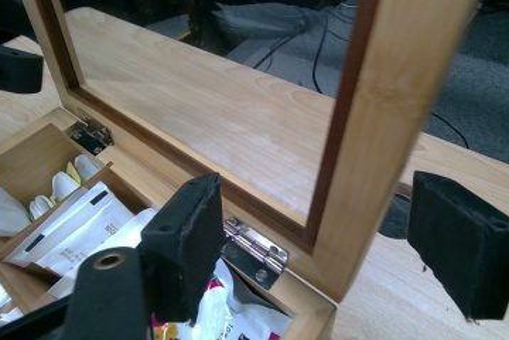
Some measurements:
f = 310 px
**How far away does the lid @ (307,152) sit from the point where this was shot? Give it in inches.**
10.7 inches

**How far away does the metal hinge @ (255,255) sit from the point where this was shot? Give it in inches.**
5.6 inches

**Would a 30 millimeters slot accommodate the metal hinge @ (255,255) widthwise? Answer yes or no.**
yes

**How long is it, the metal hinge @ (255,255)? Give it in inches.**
1.1 inches

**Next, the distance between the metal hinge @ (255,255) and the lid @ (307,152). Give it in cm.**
14.4 centimeters

